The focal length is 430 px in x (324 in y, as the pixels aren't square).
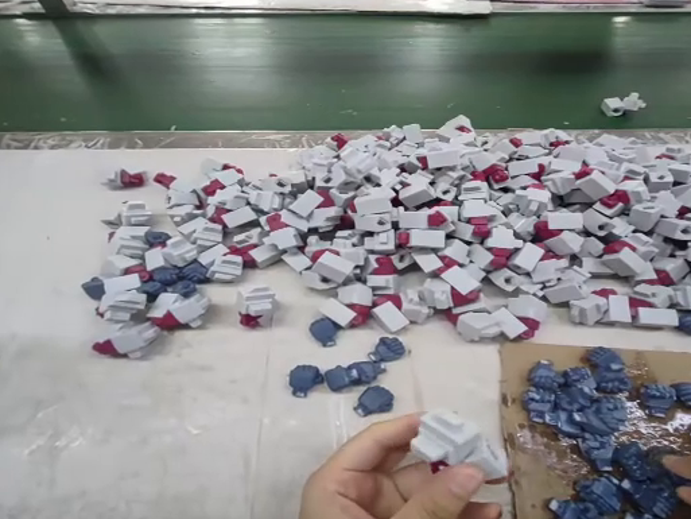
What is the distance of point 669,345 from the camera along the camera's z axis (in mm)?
285

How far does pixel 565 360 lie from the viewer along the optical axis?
276 millimetres

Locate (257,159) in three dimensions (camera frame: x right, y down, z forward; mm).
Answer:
(-84, -128, 410)

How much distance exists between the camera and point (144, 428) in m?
0.253

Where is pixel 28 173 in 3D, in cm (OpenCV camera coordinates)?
(-29.0, -10.6, 39.6)

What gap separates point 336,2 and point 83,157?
55.6cm

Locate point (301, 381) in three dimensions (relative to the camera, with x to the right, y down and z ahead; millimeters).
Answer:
(-26, 98, 262)

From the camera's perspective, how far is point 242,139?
43.4 cm

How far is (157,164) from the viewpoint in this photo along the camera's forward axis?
404 mm

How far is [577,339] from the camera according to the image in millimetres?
285

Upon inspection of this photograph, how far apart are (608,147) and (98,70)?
85.5 centimetres

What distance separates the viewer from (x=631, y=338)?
11.33 inches

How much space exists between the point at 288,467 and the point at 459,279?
0.579 ft

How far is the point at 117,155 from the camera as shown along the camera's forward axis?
0.419 meters

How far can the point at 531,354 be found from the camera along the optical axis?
0.914ft
